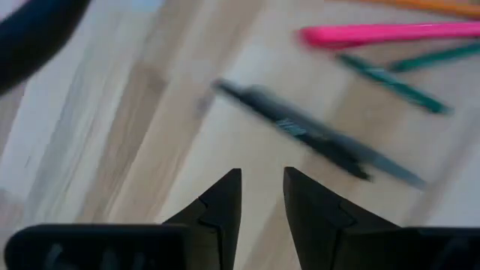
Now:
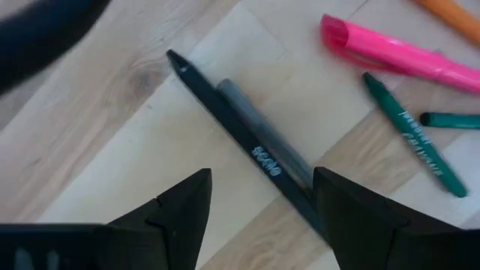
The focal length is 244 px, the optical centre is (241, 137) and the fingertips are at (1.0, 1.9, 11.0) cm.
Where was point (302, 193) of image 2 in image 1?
[326, 144]
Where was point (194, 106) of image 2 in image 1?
[236, 107]
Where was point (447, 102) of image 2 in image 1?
[407, 52]
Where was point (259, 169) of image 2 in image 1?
[289, 134]
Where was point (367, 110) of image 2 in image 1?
[350, 75]
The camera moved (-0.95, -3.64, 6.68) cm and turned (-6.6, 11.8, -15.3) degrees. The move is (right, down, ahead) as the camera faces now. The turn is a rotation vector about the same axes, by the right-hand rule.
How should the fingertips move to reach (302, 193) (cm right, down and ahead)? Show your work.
Match in image 1: (326, 144)
Lens distortion: small
Corrected for the turn = (326, 144) rotated by (6.6, -11.8, 15.3) degrees = (272, 131)
Parallax in y = 131 − 193 = -62 px
Pixels from centre = 131 − 137 = -6 px
Depth = (focal length × move down − pixels from centre × move ahead) / parallax = (244 × (-3.64) − (-6) × 6.68) / (-62) = (-888.16 − (-40.08)) / (-62) = -848.08 / (-62) = 13.7 cm
Right of the camera = (x − centre x) × depth / focal length = (302 − 241) × 13.7 / 244 = 3.4 cm
Down from the camera = (y − centre y) × depth / focal length = (193 − 137) × 13.7 / 244 = 3.1 cm
From the fingertips = (right, down, depth) − fingertips = (3.4, 3.1, 13.7) − (1.0, 1.9, 11.0) = (2.4, 1.2, 2.7) cm
Between the fingers? no
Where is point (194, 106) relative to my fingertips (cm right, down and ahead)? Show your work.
Match in image 1: (236, 107)
Lens distortion: small
Corrected for the turn = (236, 107) rotated by (6.6, -11.8, 15.3) degrees = (197, 70)
Parallax in y = 70 − 106 = -36 px
Pixels from centre = 70 − 137 = -67 px
Depth = (focal length × move down − pixels from centre × move ahead) / parallax = (244 × (-3.64) − (-67) × 6.68) / (-36) = (-888.16 − (-447.56)) / (-36) = -440.6 / (-36) = 12.2 cm
Right of the camera = (x − centre x) × depth / focal length = (194 − 241) × 12.2 / 244 = -2.4 cm
Down from the camera = (y − centre y) × depth / focal length = (106 − 137) × 12.2 / 244 = -1.6 cm
From the fingertips = (right, down, depth) − fingertips = (-2.4, -1.6, 12.2) − (1.0, 1.9, 11.0) = (-3.4, -3.5, 1.2) cm
Between the fingers? no
